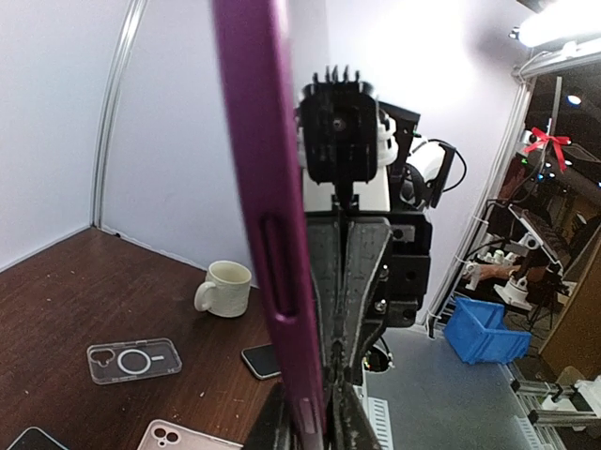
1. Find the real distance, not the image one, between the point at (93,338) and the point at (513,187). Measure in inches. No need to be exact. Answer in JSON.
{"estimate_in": 36}
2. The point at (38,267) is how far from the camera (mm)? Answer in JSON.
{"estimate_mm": 520}
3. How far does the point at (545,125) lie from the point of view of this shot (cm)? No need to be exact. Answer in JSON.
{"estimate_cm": 48}
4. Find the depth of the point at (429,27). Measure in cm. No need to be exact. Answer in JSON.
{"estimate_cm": 59}
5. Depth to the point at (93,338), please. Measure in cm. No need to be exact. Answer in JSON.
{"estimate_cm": 43}
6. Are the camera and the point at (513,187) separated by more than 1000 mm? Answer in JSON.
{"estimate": false}
